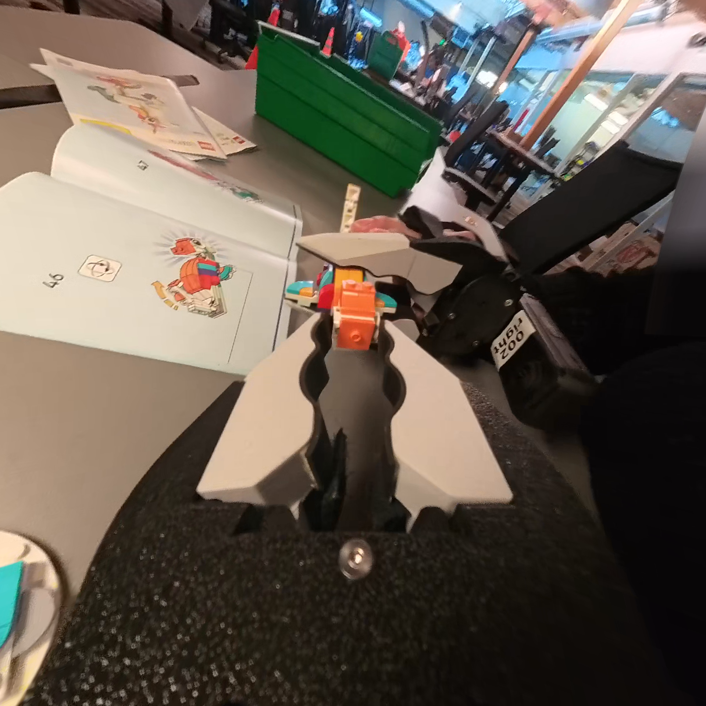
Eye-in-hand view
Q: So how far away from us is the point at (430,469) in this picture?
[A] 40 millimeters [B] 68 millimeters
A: B
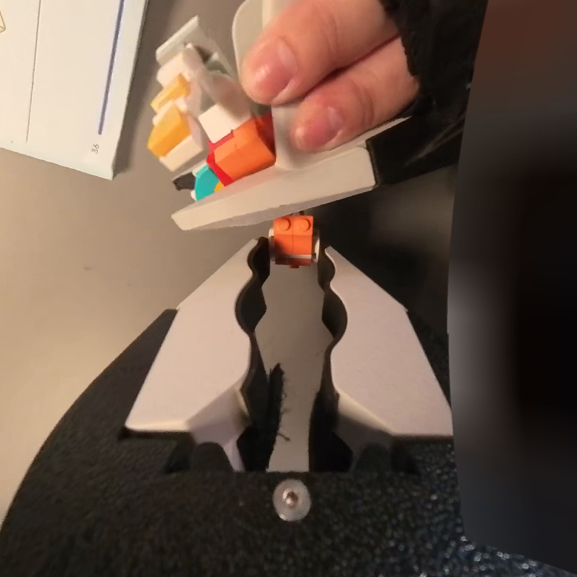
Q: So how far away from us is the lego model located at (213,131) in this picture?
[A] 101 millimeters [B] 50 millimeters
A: A
